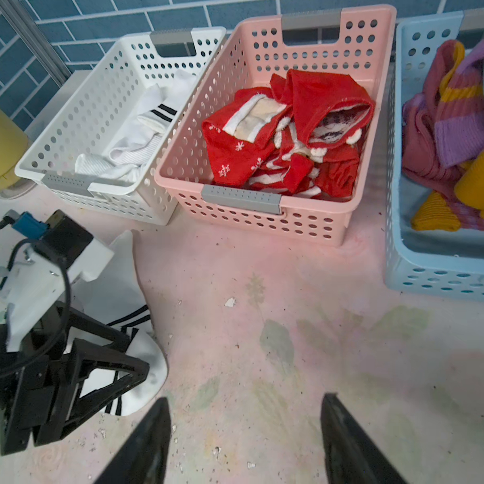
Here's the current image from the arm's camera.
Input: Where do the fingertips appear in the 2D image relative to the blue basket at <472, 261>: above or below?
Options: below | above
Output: below
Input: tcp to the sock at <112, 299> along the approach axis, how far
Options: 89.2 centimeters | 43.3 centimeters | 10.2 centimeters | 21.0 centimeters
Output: 21.0 centimeters
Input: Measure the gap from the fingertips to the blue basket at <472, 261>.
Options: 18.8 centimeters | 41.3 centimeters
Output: 18.8 centimeters
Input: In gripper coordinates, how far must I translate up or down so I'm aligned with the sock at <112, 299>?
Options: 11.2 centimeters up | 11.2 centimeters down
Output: 11.2 centimeters down
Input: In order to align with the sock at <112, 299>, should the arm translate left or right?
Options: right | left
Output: left
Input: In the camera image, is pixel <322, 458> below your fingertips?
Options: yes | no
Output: yes
